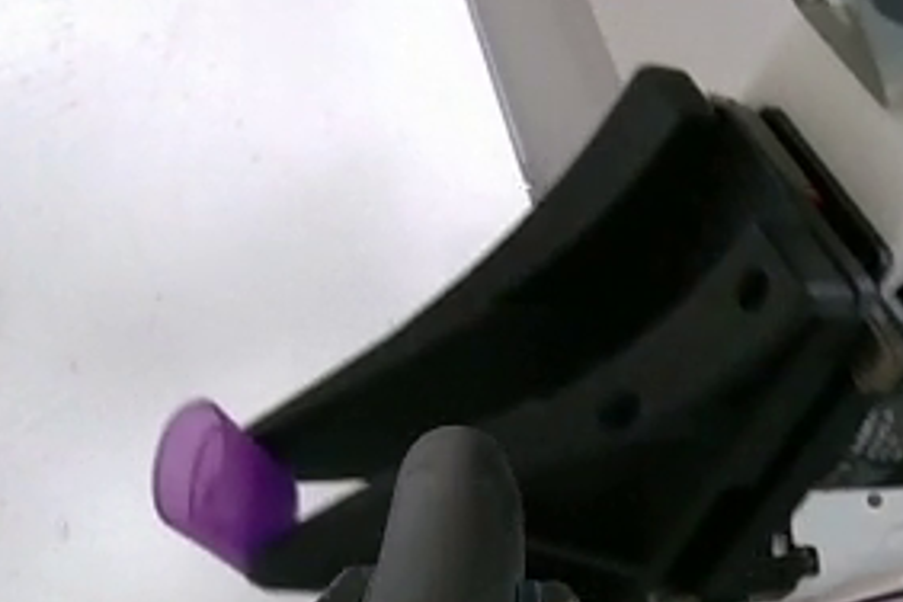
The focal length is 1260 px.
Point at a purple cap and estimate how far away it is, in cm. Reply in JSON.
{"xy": [222, 491], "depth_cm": 23.9}
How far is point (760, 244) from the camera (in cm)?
21.9
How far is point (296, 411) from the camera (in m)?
0.259
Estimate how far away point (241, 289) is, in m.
0.458
